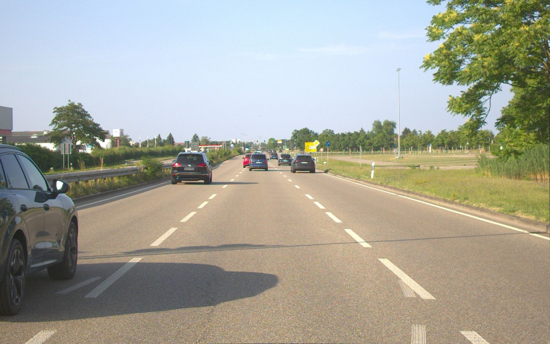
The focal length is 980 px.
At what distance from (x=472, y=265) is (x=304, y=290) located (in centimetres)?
376

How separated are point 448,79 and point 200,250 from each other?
76.6 feet

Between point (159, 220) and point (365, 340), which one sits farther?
point (159, 220)

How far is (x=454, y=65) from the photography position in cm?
3600

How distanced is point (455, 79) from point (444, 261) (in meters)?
23.6

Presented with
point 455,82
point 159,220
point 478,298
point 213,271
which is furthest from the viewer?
point 455,82

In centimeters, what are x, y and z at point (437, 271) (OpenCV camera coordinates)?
(219, 136, 1310)

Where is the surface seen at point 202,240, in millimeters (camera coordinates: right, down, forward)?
(-1260, 1269, 17539)

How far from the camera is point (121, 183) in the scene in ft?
130

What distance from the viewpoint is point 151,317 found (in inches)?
359

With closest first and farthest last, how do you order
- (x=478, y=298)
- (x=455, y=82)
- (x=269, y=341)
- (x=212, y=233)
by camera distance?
(x=269, y=341)
(x=478, y=298)
(x=212, y=233)
(x=455, y=82)

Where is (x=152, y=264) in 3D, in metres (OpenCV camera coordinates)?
(-1.67, 1.32, 13.54)

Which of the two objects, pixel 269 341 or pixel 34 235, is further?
pixel 34 235

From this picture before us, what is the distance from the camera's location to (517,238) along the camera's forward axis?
18.6 meters

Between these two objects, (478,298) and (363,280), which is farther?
(363,280)

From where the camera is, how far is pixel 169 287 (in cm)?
1138

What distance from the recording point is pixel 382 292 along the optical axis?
10915 mm

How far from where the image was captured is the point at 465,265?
13.9 meters

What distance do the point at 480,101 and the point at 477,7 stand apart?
20.7 ft

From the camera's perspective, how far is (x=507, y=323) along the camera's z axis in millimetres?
8992

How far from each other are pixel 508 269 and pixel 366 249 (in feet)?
10.0

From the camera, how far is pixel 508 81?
35.6m

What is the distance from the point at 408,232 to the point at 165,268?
7.71m
